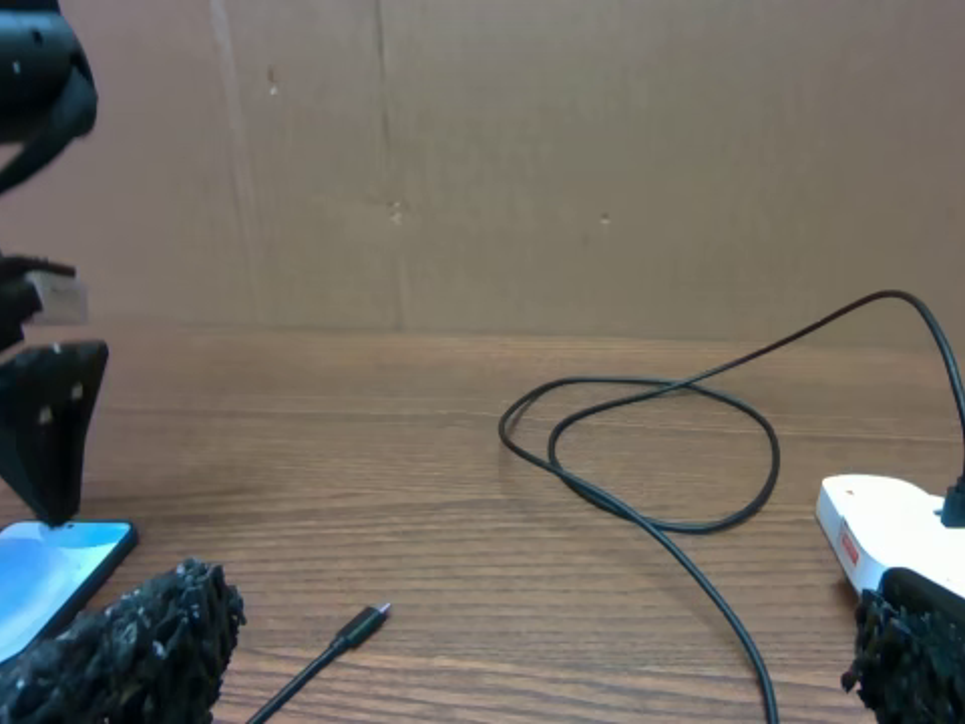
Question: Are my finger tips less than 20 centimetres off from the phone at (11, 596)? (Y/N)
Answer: N.

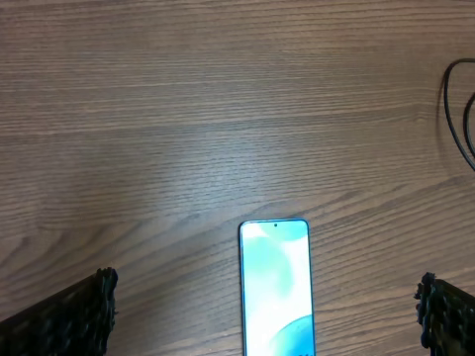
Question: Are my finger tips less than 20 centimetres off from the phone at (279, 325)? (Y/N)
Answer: N.

